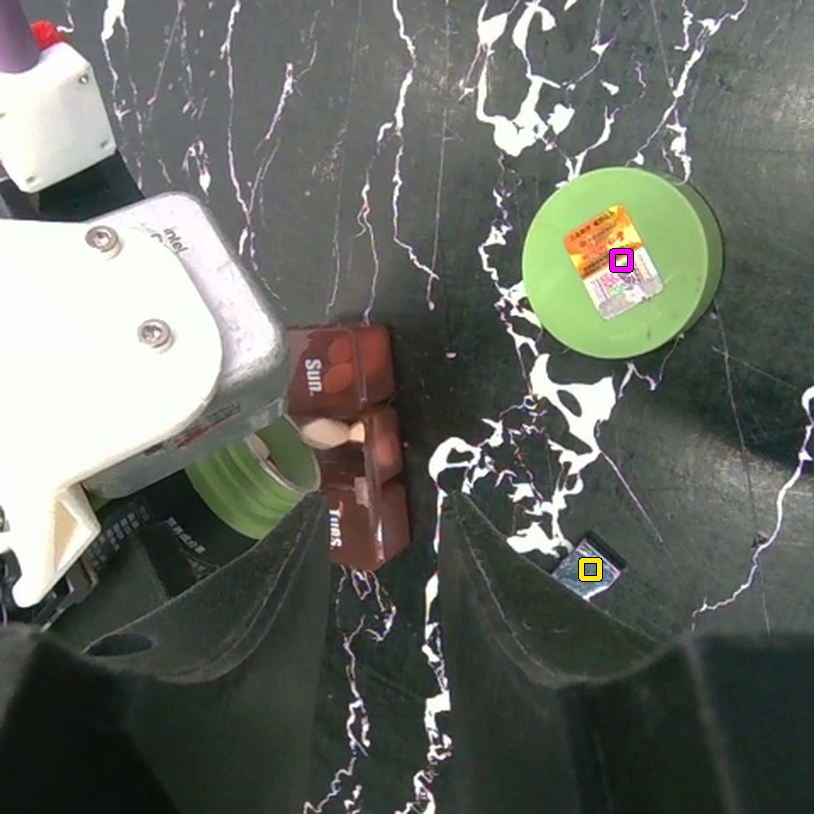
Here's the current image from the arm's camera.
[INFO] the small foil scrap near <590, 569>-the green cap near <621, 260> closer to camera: The green cap
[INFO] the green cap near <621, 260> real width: 50 mm
